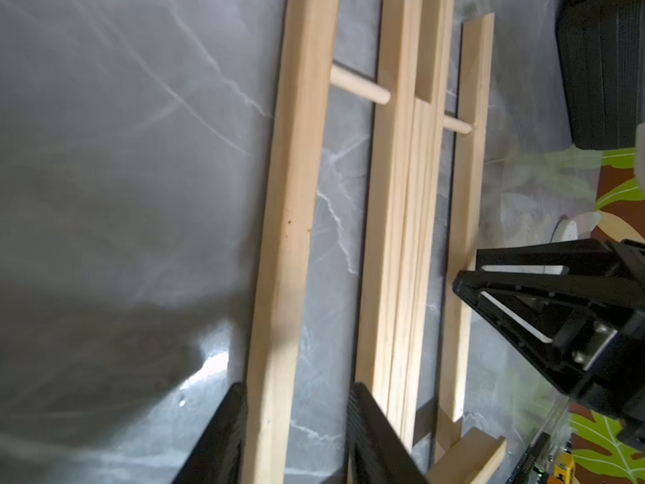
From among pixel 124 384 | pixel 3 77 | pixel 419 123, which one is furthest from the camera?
pixel 419 123

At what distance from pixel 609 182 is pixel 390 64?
0.710 meters

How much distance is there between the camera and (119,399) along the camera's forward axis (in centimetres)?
8.6

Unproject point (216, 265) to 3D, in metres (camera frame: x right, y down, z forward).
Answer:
(-0.036, 0.007, 0.101)

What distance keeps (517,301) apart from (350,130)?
0.156 meters

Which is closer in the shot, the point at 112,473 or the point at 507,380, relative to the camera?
the point at 112,473

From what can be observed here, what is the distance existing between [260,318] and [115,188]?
0.198ft

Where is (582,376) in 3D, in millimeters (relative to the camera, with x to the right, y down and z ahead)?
(135, 65, 174)

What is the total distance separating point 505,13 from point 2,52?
0.951 ft

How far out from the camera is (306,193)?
107mm

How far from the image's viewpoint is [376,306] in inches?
5.85

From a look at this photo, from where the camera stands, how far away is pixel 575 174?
454mm

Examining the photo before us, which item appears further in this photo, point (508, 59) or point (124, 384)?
point (508, 59)

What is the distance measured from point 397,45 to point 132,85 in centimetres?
11.0

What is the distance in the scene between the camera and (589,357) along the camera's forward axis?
0.553ft

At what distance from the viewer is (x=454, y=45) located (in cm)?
18.7

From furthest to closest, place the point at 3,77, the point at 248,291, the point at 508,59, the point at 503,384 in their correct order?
the point at 503,384 → the point at 508,59 → the point at 248,291 → the point at 3,77

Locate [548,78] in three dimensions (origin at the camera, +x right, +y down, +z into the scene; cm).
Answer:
(22.2, -15.2, 31.5)

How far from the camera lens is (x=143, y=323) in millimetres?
88

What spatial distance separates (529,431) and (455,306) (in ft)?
1.274

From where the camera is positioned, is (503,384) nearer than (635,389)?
No

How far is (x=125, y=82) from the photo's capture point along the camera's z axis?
7.5 cm

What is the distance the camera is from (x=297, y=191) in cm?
10.4
